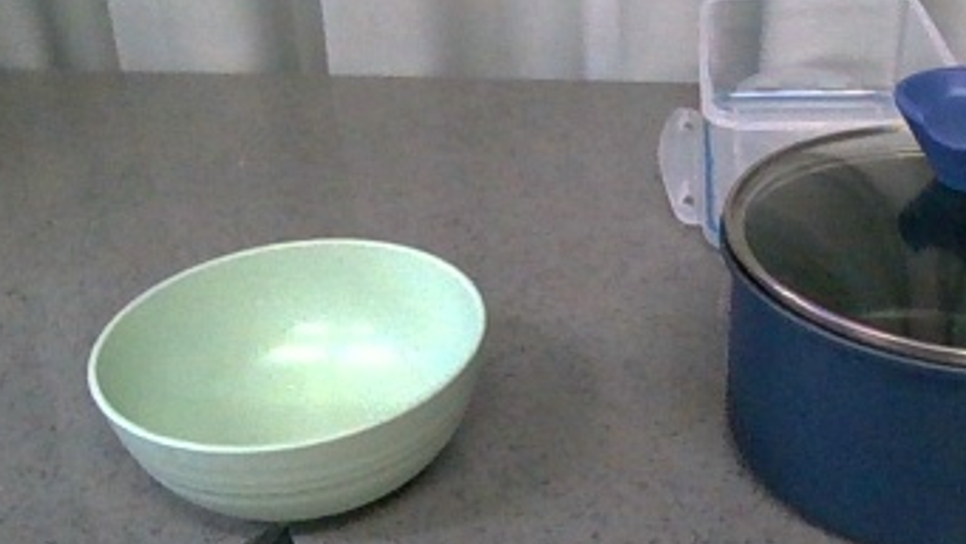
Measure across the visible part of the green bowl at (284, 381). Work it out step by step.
Physical size ≈ 12.6 cm
Edges: (89, 381), (471, 381)
Size in pixels = 471 - 89 = 382 px
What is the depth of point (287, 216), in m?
0.601
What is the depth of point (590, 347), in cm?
49.1
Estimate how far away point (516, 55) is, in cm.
79.8
